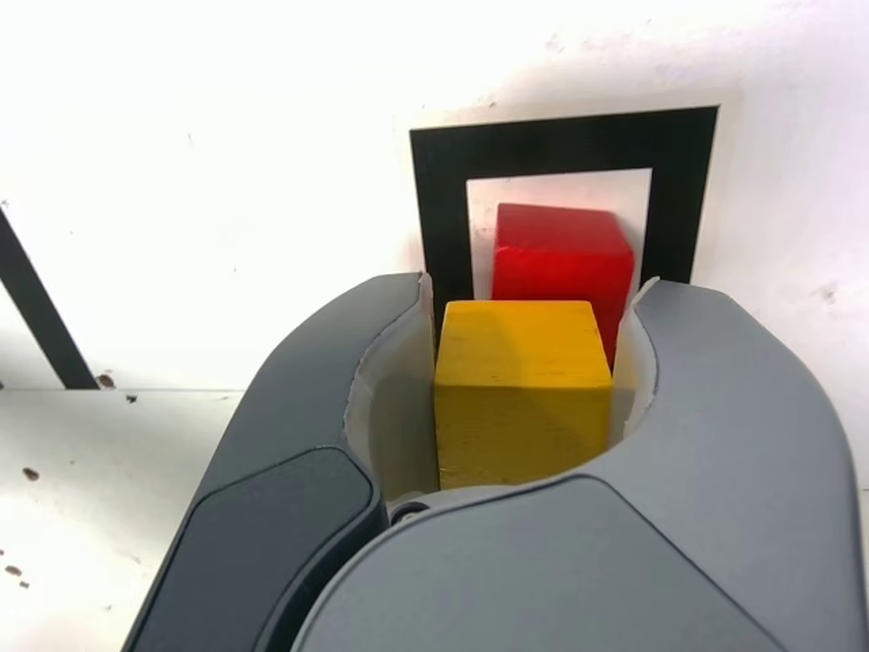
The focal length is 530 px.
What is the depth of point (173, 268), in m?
0.218
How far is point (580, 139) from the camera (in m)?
0.172
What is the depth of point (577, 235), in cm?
16.2
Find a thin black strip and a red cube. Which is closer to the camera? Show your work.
Thin black strip: pixel (34, 300), depth: about 23.6 cm
Red cube: pixel (562, 262), depth: about 15.3 cm
Compare the depths: 15.3 < 23.6
Closer: red cube
